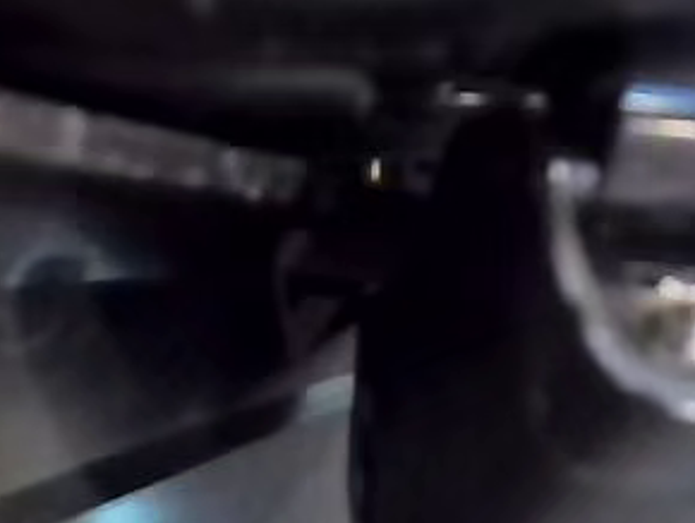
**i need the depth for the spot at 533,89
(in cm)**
5.9 centimetres

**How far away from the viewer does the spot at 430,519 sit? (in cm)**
6.3 centimetres

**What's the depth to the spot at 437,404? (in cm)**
6.0 centimetres

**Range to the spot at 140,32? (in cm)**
5.4 centimetres

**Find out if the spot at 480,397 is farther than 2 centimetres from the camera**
yep

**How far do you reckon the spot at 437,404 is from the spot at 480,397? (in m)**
0.006 metres

